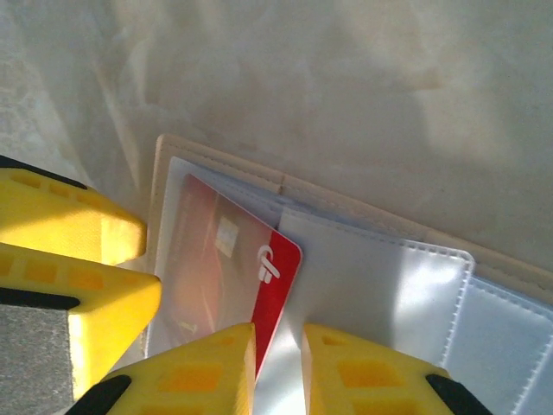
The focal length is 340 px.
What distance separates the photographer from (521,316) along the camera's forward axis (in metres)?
0.07

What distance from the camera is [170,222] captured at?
0.14 metres

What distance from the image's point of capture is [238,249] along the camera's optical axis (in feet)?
0.35

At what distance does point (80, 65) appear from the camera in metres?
0.18

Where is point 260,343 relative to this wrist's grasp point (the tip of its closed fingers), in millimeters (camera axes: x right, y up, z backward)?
(-5, -4, -8)

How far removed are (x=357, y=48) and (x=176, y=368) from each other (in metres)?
0.09

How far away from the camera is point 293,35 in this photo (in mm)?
101

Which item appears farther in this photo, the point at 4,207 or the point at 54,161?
the point at 54,161

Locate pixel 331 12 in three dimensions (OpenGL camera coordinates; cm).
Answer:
(1.5, 5.5, -9.3)

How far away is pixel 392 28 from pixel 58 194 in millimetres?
138

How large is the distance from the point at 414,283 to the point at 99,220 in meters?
0.13

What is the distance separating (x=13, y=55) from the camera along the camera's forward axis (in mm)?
239

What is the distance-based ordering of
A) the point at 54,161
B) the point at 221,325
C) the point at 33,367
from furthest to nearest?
the point at 54,161
the point at 221,325
the point at 33,367

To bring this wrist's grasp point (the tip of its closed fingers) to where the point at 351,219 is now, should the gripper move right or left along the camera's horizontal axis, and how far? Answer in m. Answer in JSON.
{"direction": "right", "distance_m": 0.020}

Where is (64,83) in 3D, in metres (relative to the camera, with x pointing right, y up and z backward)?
(-0.123, 0.074, -0.195)

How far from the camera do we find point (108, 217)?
0.14 m

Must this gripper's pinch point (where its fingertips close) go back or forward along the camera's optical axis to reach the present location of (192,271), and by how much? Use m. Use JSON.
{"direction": "forward", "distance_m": 0.034}

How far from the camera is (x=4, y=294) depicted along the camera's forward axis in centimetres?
8.3

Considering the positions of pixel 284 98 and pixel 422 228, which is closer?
pixel 422 228

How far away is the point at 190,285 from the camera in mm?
129

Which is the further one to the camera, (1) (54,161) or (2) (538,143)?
(1) (54,161)

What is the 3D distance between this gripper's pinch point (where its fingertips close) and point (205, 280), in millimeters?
40

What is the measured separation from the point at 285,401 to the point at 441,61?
100 millimetres

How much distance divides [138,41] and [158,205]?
0.07 metres

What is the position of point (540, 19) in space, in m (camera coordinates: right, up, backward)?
(0.052, 0.038, -0.067)

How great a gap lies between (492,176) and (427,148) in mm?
15

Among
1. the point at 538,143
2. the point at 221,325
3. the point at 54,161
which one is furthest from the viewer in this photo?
the point at 54,161
